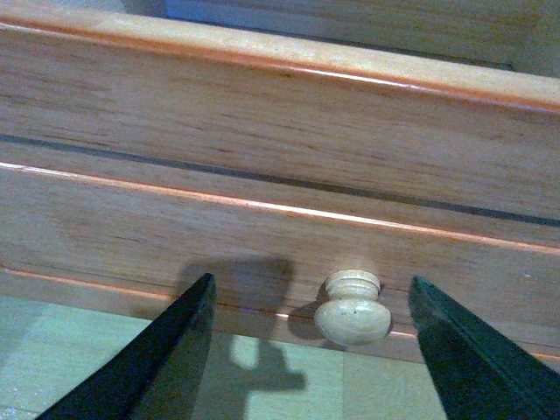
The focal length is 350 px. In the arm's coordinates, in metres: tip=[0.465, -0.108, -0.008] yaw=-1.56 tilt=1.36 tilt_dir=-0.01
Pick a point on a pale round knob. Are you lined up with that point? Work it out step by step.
Pale round knob: at (352, 308)
Spot straight below the gripper: (310, 288)
Gap right in the image ≈ 0.013 m
Gap up in the image ≈ -0.003 m
Image right, in the arm's axes = (cos(yaw), sin(yaw)) = (cos(-1.56), sin(-1.56)) = (0.011, -1.000)
Image up, in the arm's axes = (-sin(yaw), cos(yaw)) = (1.000, 0.011)
Move = gap right · image right + gap up · image up = 0.013 · (0.011, -1.000) + (-0.003) · (1.000, 0.011) = (-0.003, -0.013) m
Goal = tip + move = (0.465, -0.108) + (-0.003, -0.013) = (0.462, -0.121) m
Distance to move = √((-0.003)² + (-0.013)²) = 0.013 m
Lined up (within 0.02 m)? 0.013 < 0.02, so yes
